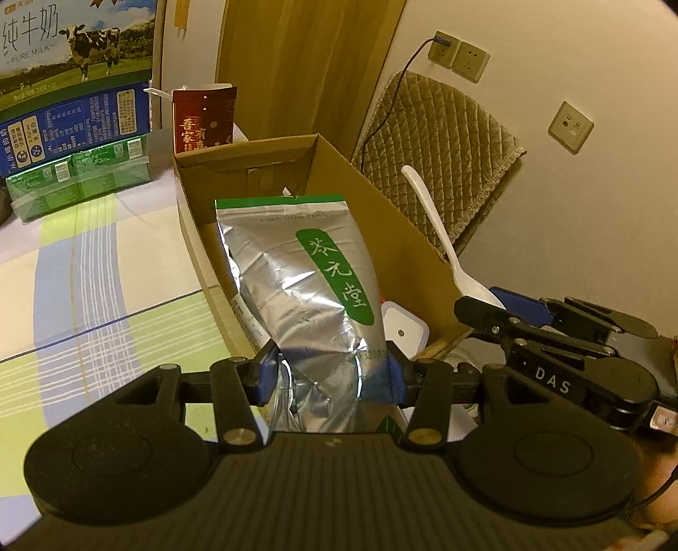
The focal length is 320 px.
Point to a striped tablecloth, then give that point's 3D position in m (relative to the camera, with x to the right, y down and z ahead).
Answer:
(98, 271), at (-0.310, 0.002, 0.333)

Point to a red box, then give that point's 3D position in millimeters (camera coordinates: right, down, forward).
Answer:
[204, 123], at (-198, -224, 416)

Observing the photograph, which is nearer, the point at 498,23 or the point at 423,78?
the point at 498,23

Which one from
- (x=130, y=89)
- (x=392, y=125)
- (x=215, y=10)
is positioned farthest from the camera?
(x=392, y=125)

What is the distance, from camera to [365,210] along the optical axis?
38.5 centimetres

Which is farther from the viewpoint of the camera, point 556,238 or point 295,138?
point 556,238

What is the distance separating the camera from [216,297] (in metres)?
0.259

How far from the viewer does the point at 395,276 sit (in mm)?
375

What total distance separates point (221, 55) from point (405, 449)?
0.718 metres

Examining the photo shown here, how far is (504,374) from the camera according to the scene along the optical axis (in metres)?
0.084

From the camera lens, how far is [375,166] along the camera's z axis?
853mm

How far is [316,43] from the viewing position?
0.621m

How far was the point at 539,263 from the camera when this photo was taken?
64.4 cm

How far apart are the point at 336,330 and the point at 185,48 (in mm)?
982

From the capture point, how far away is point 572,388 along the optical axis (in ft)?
0.349

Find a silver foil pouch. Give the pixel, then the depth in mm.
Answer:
[305,284], 132 mm

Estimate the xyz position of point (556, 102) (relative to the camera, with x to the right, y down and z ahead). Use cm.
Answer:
(46.6, -35.3, 47.2)

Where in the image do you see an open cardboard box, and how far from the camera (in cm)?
(407,237), 33.9 cm

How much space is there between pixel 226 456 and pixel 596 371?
0.150 meters

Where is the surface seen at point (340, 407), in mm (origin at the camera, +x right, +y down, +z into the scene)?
(2, 54, 118)

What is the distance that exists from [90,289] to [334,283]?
0.359m
